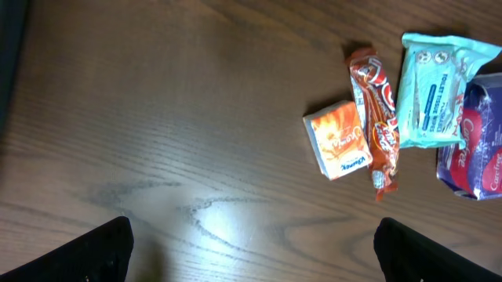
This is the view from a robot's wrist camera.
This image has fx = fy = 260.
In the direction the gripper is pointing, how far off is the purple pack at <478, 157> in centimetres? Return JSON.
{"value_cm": 15.5}
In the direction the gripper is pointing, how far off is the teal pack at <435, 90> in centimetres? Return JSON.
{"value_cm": 18.1}
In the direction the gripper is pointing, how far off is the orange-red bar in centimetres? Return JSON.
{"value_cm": 17.4}
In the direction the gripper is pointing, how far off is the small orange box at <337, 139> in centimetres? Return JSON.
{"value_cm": 16.6}
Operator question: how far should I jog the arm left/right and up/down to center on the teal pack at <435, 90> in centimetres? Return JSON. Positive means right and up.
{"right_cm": 18.5, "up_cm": 0.6}
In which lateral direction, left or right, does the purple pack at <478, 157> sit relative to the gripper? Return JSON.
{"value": "right"}
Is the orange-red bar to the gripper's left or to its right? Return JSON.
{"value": "right"}
